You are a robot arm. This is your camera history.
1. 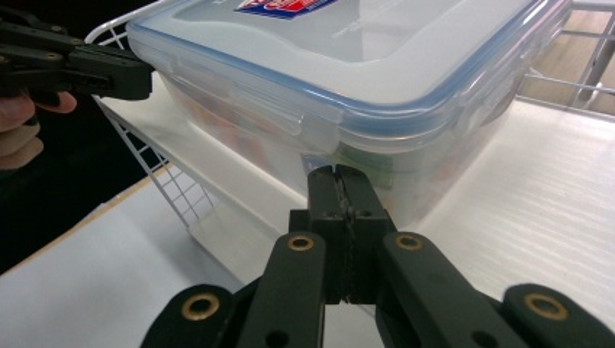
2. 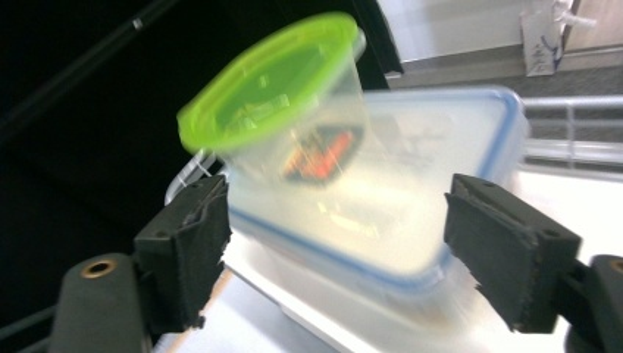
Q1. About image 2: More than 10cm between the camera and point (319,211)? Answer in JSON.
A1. {"result": true}

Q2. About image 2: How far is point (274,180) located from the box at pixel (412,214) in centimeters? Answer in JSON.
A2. {"result_cm": 10.4}

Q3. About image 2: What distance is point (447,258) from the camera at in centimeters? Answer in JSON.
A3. {"result_cm": 12.9}

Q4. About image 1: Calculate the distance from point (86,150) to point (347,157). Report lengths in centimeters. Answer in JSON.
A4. {"result_cm": 124.3}

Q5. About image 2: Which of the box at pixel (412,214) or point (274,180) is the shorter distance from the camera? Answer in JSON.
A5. {"result": "box at pixel (412,214)"}

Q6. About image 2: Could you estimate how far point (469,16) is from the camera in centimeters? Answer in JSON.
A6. {"result_cm": 147.6}

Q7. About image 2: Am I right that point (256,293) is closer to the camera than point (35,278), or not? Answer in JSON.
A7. {"result": true}

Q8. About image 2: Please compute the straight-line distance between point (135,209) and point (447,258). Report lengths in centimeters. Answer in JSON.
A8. {"result_cm": 126.0}

